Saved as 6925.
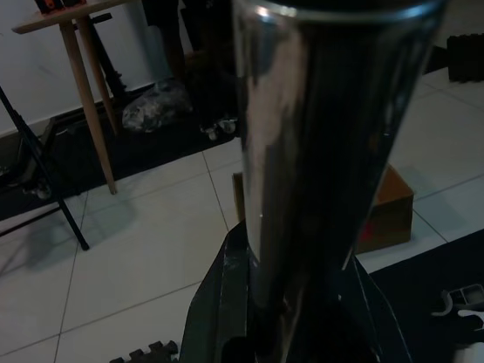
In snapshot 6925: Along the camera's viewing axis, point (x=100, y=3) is 117.1 centimeters out.
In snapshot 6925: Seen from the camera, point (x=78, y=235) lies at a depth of 128.2 centimeters.
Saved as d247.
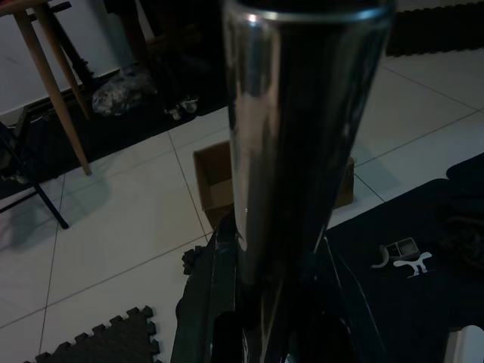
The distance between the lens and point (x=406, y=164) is 103.1 centimeters.
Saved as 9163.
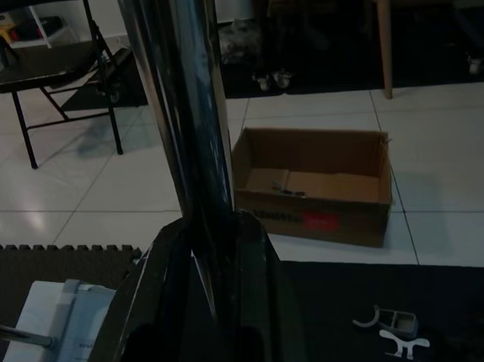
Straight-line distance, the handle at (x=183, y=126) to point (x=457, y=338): 86.4 centimeters.
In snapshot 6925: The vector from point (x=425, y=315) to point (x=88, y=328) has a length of 90.4 centimeters.
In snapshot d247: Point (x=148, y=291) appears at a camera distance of 92.7 centimeters.
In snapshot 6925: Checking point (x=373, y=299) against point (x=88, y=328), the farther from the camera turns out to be point (x=88, y=328).
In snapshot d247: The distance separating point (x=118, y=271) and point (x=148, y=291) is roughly 15.2 centimeters.
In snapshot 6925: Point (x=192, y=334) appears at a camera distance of 6.2 centimeters.
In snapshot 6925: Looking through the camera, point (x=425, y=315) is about 79.4 centimeters away.
